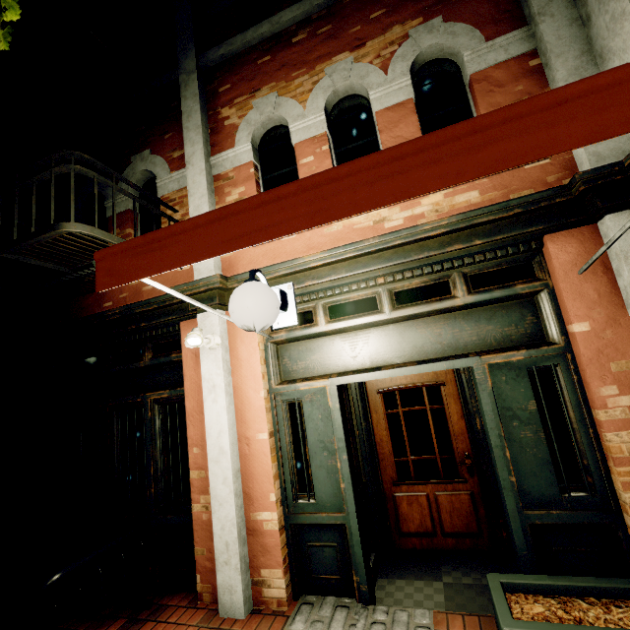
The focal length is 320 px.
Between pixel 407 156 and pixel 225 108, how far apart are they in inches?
156

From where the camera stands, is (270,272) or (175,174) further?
(175,174)

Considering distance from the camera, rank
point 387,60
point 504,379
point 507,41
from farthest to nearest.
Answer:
point 387,60
point 507,41
point 504,379

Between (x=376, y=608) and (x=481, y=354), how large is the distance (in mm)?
2528

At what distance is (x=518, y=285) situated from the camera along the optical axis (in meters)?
2.92

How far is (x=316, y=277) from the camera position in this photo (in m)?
3.39

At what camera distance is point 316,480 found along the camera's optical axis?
10.9 feet

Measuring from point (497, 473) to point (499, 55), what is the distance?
4.01 metres

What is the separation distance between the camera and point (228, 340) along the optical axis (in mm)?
3709

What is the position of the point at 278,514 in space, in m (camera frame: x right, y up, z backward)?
(-0.38, -2.06, -3.25)

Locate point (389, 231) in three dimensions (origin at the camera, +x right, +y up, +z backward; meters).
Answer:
(0.77, 0.86, -3.26)

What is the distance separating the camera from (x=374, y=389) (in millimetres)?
4316

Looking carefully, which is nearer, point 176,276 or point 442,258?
point 442,258

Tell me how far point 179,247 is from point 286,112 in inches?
124

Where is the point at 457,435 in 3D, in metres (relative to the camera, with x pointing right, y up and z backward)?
(1.77, -1.50, -3.92)

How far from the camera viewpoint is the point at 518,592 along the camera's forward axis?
223 centimetres

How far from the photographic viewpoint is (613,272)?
2592 millimetres

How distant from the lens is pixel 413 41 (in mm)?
3439

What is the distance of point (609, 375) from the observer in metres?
2.51

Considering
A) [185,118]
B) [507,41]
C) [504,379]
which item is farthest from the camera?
[185,118]

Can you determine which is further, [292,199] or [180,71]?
[180,71]

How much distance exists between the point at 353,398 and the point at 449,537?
1.96 m

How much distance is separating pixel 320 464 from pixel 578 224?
3293 mm
